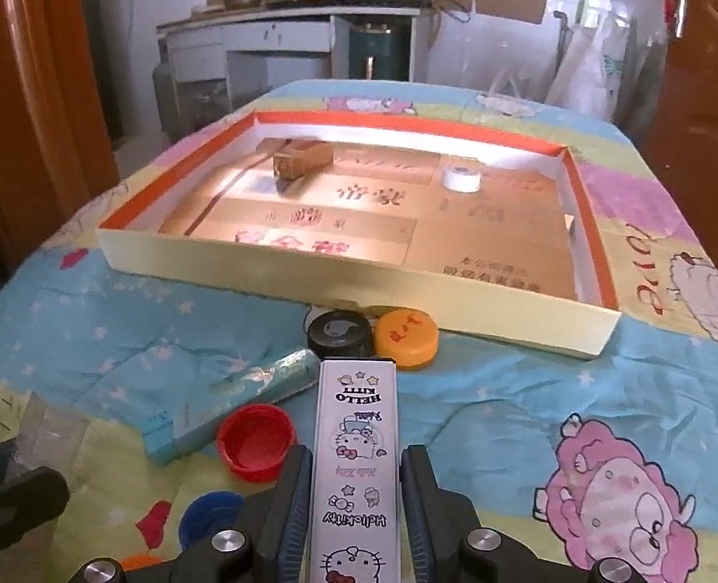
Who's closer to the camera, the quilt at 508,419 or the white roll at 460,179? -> quilt
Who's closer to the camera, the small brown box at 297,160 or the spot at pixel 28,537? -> spot at pixel 28,537
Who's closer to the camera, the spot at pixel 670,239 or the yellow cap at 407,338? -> yellow cap at 407,338
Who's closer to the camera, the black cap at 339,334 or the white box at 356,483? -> white box
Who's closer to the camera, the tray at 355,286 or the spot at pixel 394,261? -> tray at 355,286
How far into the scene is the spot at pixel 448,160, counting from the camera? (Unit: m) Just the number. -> 0.361
